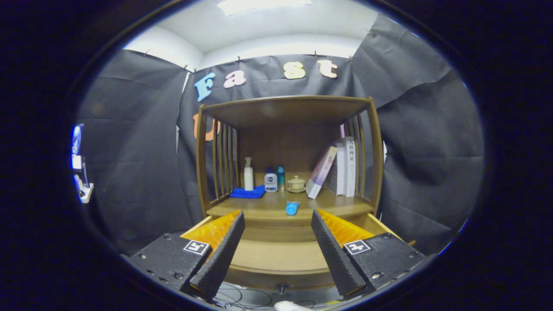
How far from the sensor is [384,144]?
0.875 metres

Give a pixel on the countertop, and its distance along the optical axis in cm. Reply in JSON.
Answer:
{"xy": [276, 206], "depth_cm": 44.7}

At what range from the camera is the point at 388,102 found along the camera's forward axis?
705mm

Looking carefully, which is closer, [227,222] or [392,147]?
[227,222]

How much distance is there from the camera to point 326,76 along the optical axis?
44.48 inches

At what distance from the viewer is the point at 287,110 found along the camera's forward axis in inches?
18.19

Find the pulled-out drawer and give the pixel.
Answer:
[281, 255]

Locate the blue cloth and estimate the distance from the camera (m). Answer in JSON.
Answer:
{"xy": [248, 192], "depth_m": 0.560}

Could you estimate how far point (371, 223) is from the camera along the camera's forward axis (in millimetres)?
286

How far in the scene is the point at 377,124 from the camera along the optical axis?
1.110 ft

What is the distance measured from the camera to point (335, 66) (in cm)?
113.5

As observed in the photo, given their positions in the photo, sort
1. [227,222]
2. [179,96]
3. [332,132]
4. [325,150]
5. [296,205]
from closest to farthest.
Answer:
[227,222] < [296,205] < [325,150] < [332,132] < [179,96]

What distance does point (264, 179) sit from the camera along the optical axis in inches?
27.53

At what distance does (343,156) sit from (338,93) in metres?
0.978

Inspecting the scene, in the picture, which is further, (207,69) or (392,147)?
(207,69)

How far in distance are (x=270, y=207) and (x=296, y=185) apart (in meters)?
0.202

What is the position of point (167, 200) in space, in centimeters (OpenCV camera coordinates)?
(-98.3, 42.9, 84.7)

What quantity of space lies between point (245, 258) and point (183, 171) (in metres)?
1.093

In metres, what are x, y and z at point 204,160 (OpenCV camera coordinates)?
(-0.236, 0.013, 0.385)

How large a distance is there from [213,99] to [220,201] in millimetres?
1078
